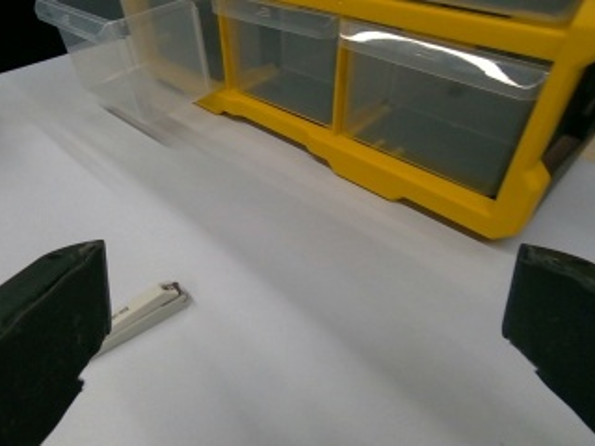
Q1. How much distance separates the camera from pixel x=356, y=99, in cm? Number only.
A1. 27.4

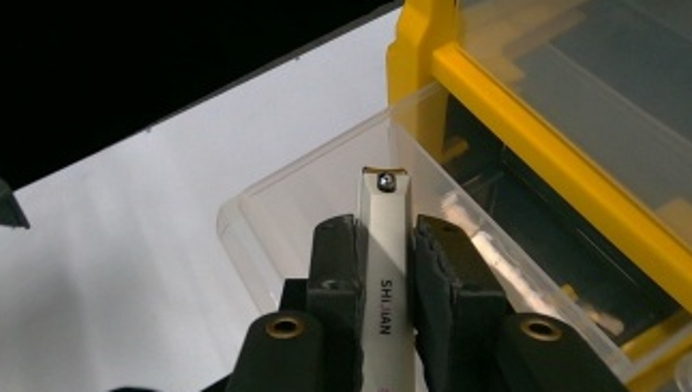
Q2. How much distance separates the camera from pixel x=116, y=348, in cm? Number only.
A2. 24.6

